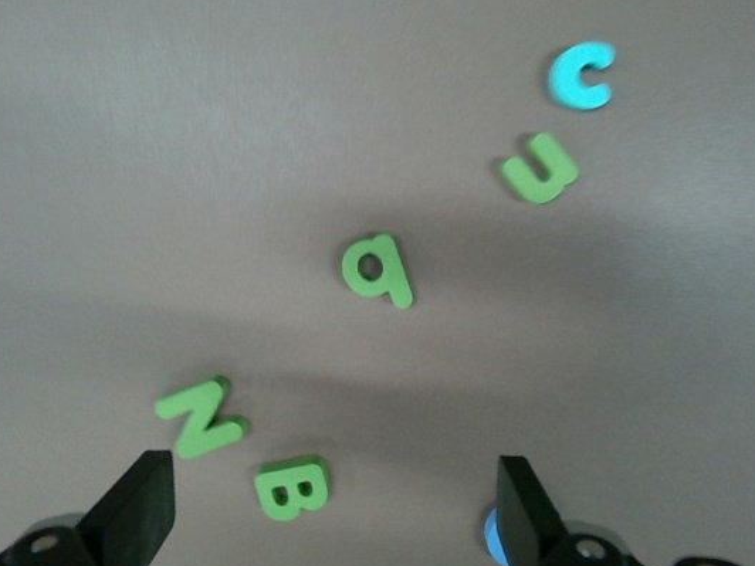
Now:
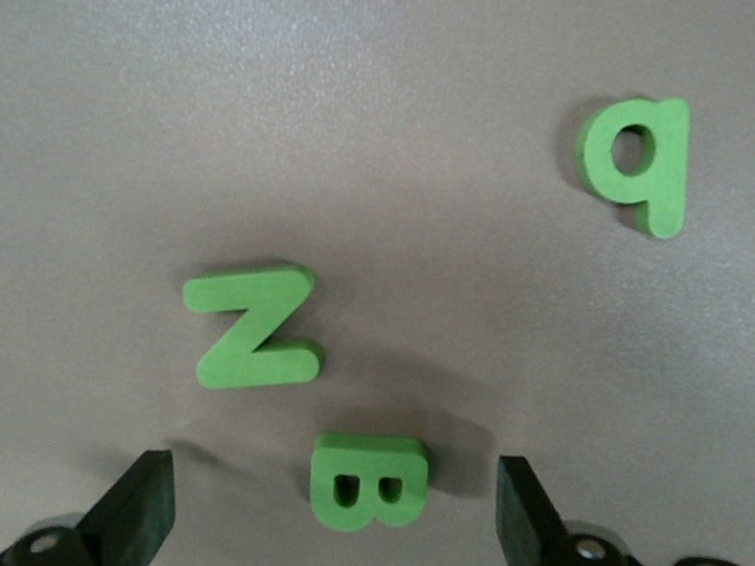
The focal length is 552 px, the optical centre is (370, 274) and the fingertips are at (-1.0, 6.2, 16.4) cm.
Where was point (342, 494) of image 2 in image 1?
[279, 498]
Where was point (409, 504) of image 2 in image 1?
[318, 494]
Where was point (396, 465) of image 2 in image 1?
[305, 474]
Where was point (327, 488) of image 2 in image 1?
[269, 497]
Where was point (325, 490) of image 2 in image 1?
[268, 498]
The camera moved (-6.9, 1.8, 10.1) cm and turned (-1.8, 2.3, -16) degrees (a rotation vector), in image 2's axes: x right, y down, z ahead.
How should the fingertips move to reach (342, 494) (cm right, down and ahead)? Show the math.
Same point in image 1: (279, 498)
Lens distortion: small
Without the rotation = (279, 498) rotated by (1.8, -2.3, 16) degrees = (202, 444)
Shift in x = 202 - 342 = -140 px
Pixels from centre = 202 - 370 = -168 px
Depth = (focal length * move right - pixels from centre * move ahead) / shift = (552 * (-6.9) - (-168) * 10.1) / (-140) = (-3808.8 - (-1696.8)) / (-140) = -2112 / (-140) = 15.1 cm
Right of the camera = (x - centre x) * depth / focal length = (342 - 370) * 15.1 / 552 = -0.8 cm
Down from the camera = (y - centre y) * depth / focal length = (494 - 274) * 15.1 / 552 = 6.0 cm
Offset = (right, down, depth) - fingertips = (-0.8, 6.0, 15.1) - (-1.0, 6.2, 16.4) = (0.2, -0.2, -1.3) cm
If I closed now, would that point be between the fingertips? yes
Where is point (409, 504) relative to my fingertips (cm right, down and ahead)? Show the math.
Same point in image 1: (318, 494)
Lens distortion: small
Without the rotation = (318, 494) rotated by (1.8, -2.3, 16) degrees = (240, 450)
Shift in x = 240 - 409 = -169 px
Pixels from centre = 240 - 370 = -130 px
Depth = (focal length * move right - pixels from centre * move ahead) / shift = (552 * (-6.9) - (-130) * 10.1) / (-169) = (-3808.8 - (-1313)) / (-169) = -2495.8 / (-169) = 14.8 cm
Right of the camera = (x - centre x) * depth / focal length = (409 - 370) * 14.8 / 552 = 1.0 cm
Down from the camera = (y - centre y) * depth / focal length = (504 - 274) * 14.8 / 552 = 6.2 cm
Offset = (right, down, depth) - fingertips = (1.0, 6.2, 14.8) - (-1.0, 6.2, 16.4) = (2.0, 0.0, -1.6) cm
If I closed now, would that point be between the fingertips? maybe
